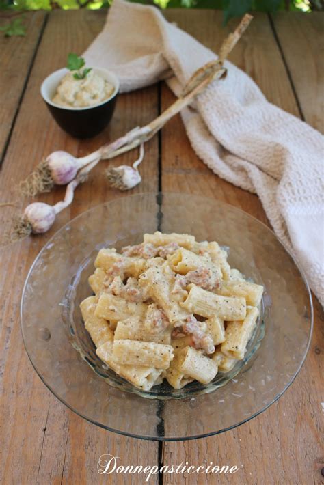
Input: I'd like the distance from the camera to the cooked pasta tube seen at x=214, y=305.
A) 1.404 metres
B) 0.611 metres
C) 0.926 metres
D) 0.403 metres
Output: B
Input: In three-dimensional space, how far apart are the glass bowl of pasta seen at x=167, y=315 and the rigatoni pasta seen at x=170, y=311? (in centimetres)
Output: 0.5 centimetres.
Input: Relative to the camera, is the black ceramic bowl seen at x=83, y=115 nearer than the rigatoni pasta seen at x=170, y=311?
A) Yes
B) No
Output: B
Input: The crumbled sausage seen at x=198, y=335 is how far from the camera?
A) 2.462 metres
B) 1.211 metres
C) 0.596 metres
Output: C
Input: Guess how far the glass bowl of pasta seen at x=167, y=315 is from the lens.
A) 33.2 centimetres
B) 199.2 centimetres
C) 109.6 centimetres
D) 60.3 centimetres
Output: D
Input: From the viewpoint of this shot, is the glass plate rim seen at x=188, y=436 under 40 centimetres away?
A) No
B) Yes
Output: A
